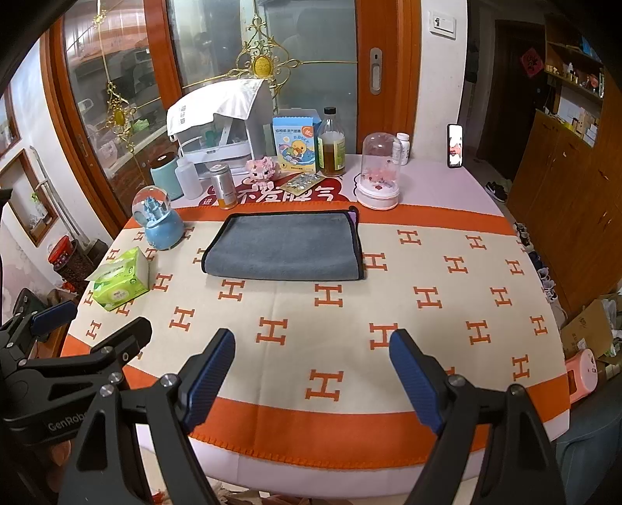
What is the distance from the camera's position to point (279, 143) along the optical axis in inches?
24.51

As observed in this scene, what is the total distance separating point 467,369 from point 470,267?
22.1 centimetres

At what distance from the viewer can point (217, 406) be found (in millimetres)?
285

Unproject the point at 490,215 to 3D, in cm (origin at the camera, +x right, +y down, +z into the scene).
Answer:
(49.9, -14.5, 52.0)

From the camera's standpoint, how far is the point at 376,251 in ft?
1.50

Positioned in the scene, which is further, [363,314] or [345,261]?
[345,261]

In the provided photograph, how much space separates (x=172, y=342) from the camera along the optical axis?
35.3 cm

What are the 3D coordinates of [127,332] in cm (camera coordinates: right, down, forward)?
(-11.1, 3.9, 10.8)

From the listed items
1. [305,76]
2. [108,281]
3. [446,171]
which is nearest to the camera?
[108,281]

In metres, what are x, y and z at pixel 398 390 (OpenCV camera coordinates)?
(0.122, 0.175, 0.290)

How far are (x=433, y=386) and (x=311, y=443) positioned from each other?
260 mm

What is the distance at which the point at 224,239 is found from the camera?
0.48 m

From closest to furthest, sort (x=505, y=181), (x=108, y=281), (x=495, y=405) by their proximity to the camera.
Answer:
(x=495, y=405)
(x=108, y=281)
(x=505, y=181)

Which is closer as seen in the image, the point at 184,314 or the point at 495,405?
the point at 495,405

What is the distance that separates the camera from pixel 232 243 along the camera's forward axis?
478 mm

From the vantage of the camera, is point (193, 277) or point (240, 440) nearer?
point (240, 440)

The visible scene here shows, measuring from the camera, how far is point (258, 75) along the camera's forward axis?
564 mm

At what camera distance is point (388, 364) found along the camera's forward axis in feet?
1.04

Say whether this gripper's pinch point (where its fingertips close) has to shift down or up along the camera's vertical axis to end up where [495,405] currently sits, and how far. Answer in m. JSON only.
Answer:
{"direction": "down", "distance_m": 0.018}

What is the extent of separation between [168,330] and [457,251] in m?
0.60

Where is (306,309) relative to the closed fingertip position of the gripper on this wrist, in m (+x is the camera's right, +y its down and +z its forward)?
(-0.011, 0.032, 0.256)

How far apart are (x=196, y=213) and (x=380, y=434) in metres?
0.64

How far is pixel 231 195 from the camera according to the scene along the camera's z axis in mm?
559

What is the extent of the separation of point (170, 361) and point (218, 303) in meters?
0.14

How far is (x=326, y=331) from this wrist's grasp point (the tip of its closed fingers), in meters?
0.24

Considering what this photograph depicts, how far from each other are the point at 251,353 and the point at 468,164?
3.11m

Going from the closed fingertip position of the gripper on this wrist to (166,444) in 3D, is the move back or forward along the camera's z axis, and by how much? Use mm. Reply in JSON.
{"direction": "back", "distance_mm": 81}
